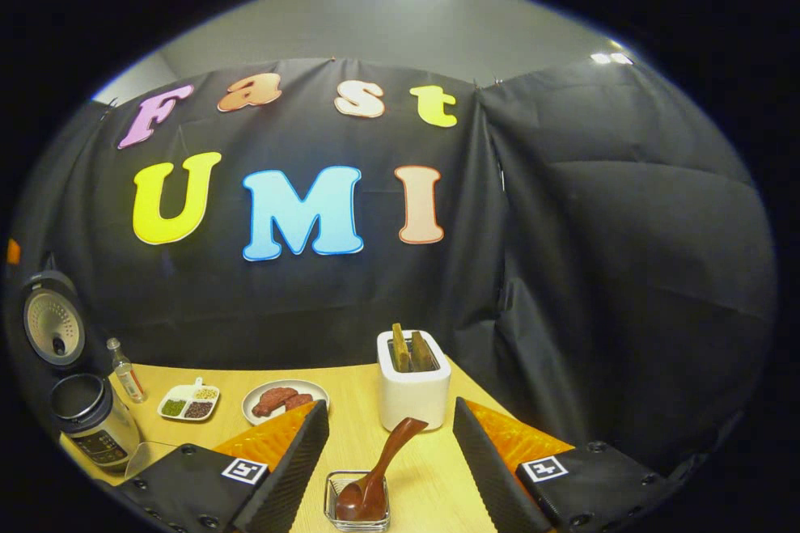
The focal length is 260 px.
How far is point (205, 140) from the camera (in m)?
0.509
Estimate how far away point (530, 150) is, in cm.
72.1
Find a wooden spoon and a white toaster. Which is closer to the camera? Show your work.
Wooden spoon: at (375, 480), depth ≈ 22.4 cm
White toaster: at (412, 380), depth ≈ 40.2 cm
Compare the depths: 22.4 < 40.2
Closer: wooden spoon
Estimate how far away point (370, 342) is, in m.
0.822
